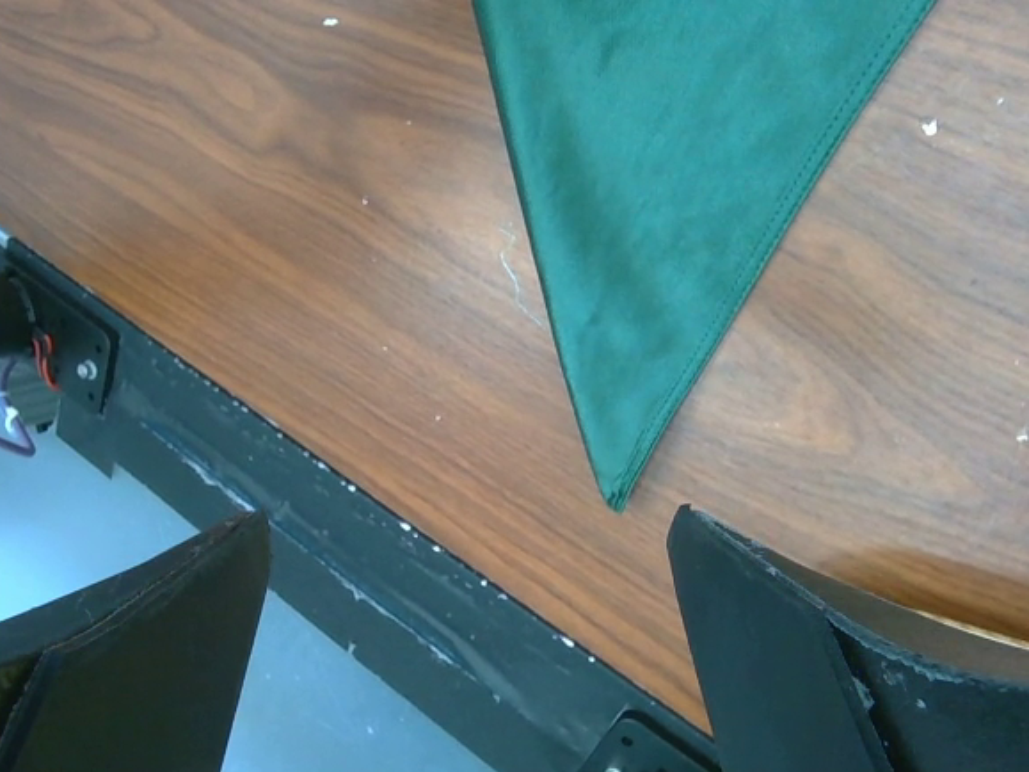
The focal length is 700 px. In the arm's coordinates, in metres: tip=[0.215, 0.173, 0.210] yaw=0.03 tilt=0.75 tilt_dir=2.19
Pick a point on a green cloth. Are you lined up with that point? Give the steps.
Green cloth: at (670, 128)
Where the gripper would land if lowered vertically: (669, 375)
Offset right in the image ≈ -0.008 m
Offset up in the image ≈ 0.104 m
Image right, in the arm's axes = (cos(yaw), sin(yaw)) = (cos(0.03), sin(0.03)) = (1.000, 0.030)
Image up, in the arm's axes = (-sin(yaw), cos(yaw)) = (-0.030, 1.000)
Move = offset right × image right + offset up × image up = -0.008 × (1.000, 0.030) + 0.104 × (-0.030, 1.000) = (-0.011, 0.104) m
Goal = tip + move = (0.215, 0.173) + (-0.011, 0.104) = (0.204, 0.277) m
Length of the move = √((-0.011)² + 0.104²) = 0.105 m
Lined up (within 0.02 m)? 0.105 ≥ 0.02, so no
